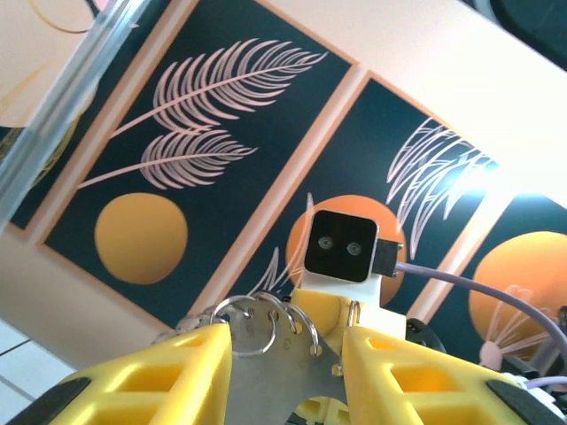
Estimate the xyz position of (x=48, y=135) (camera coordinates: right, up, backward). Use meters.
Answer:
(-0.435, 0.148, -0.646)

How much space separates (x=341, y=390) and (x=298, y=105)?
23.35 inches

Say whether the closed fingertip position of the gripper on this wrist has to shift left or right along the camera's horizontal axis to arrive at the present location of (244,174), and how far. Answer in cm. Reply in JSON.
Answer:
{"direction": "left", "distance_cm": 7.1}

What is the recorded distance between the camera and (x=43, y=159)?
66.0 cm

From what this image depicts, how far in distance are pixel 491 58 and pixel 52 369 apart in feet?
3.07

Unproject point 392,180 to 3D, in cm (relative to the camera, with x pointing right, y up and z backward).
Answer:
(20.9, 6.5, -65.9)

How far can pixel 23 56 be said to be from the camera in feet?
1.77

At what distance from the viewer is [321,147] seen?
0.66m

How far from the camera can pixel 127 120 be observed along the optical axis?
0.66 metres

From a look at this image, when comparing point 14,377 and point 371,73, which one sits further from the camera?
point 371,73

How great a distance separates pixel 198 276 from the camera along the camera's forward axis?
2.203 feet

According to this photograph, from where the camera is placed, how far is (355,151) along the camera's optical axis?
2.159 ft

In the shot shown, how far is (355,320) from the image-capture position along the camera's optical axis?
127mm

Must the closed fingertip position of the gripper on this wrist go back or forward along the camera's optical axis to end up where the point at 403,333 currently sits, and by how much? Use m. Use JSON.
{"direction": "forward", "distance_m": 0.050}

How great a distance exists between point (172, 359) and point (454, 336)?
72.3cm

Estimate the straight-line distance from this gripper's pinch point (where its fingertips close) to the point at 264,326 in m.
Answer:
0.03

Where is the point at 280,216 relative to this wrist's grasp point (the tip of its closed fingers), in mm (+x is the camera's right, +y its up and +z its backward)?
(-4, 30, -571)

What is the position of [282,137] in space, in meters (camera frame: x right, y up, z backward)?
(0.001, 0.144, -0.659)

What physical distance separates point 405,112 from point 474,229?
0.848 ft

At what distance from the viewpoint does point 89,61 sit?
63.2 centimetres

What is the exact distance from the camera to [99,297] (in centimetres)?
67.3

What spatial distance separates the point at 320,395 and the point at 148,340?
0.63 m

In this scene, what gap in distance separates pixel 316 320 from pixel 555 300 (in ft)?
2.45
